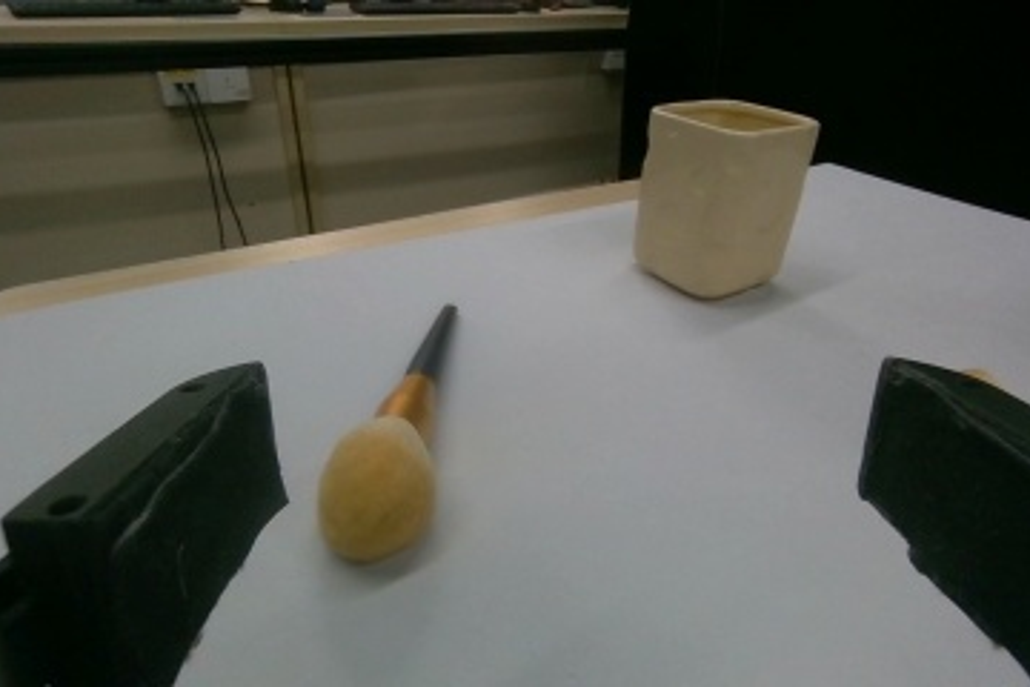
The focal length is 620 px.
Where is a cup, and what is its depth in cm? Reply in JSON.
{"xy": [731, 150], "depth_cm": 34.9}
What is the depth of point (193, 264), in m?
0.48
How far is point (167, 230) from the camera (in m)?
1.36
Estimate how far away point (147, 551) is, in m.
0.06
